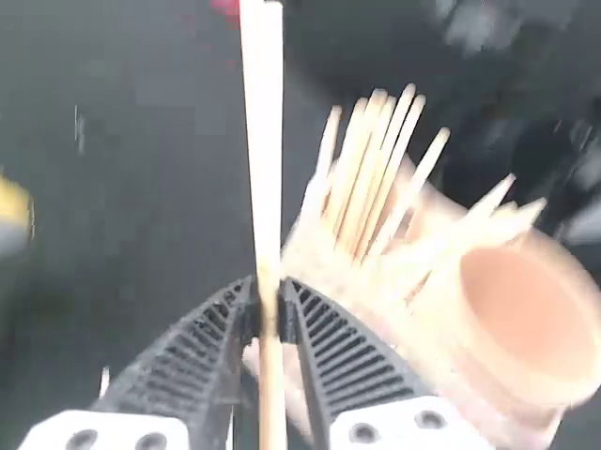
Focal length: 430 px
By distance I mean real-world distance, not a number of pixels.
Question: How far is the spot at pixel x=182, y=276 from the spot at pixel x=197, y=194?
Answer: The distance is about 7.1 cm.

Question: Could you estimate how far the spot at pixel x=182, y=276 is from the camera?
Answer: I'd estimate 30.6 cm.

Question: how much behind the spot at pixel x=254, y=432 is the spot at pixel x=197, y=194
Answer: Something like 7.2 cm.

Question: Camera-to-spot at pixel x=105, y=58 range?
Answer: I'd say 38.1 cm.

Question: Now find how far the spot at pixel x=376, y=427 is from the spot at pixel x=299, y=414.
Answer: About 22.5 cm apart.

Question: I'd like the distance from the camera to the spot at pixel x=226, y=147.
Answer: That's 37.3 cm.

Question: whether the spot at pixel x=299, y=414 is farther from the viewer than the spot at pixel x=376, y=427
(yes/no)
Answer: yes

Question: If you measured straight from the spot at pixel x=254, y=432 to the spot at pixel x=226, y=147 with a ruler, what would you get?
Answer: They're about 22.6 cm apart.

